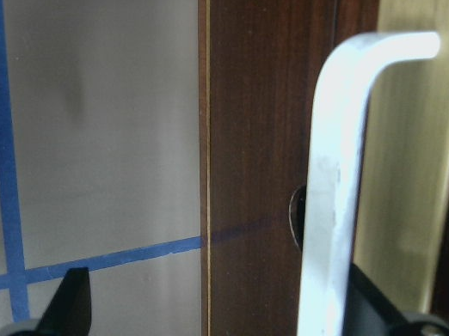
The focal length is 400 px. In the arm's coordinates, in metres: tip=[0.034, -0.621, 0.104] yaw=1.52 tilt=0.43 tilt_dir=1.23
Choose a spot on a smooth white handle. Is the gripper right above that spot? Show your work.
Smooth white handle: pixel (350, 71)
Spot straight below the gripper: (128, 184)
Error right in the picture: about 0.019 m
Error up in the picture: about 0.083 m
Picture right, in the arm's axes = (cos(yaw), sin(yaw)) = (cos(1.52), sin(1.52)) = (0.051, 0.999)
Picture up, in the arm's axes = (-sin(yaw), cos(yaw)) = (-0.999, 0.051)
Move = error right * picture right + error up * picture up = 0.019 * (0.051, 0.999) + 0.083 * (-0.999, 0.051) = (-0.082, 0.023) m
Target = tip + move = (0.034, -0.621) + (-0.082, 0.023) = (-0.048, -0.598) m
Distance to move = sqrt((-0.082)^2 + 0.023^2) = 0.085 m
Lined up (within 0.02 m)? 0.085 >= 0.02, so no
